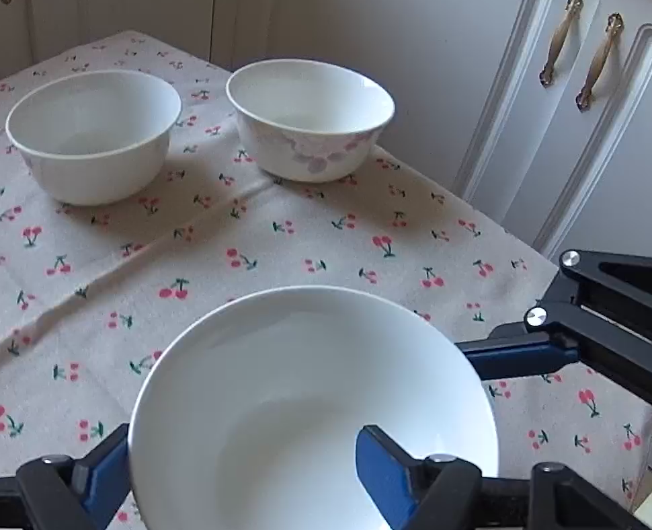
Q1. Work out how far the surface at (468,430) is from the camera's viewpoint.
A1. around 5.7 inches

Q2. I'm trying to tell which is farther from the camera, the surface at (97,479) or the surface at (443,376).
A2. the surface at (443,376)

Q3. I'd like the distance from the camera to the surface at (488,42).
A3. around 25.1 inches

Q4. what is distance of the surface at (341,72) to the camera
A4. around 14.1 inches

Q5. need distance the surface at (515,91) to the surface at (224,23)
A5. around 22.0 inches

Q6. Quick one: depth of the surface at (224,23)?
A6. around 34.9 inches

Q7. How far is it from the surface at (488,42) over to the surface at (443,376)?
A7. around 24.6 inches

Q8. Estimate depth: the surface at (515,91).
A8. around 25.6 inches

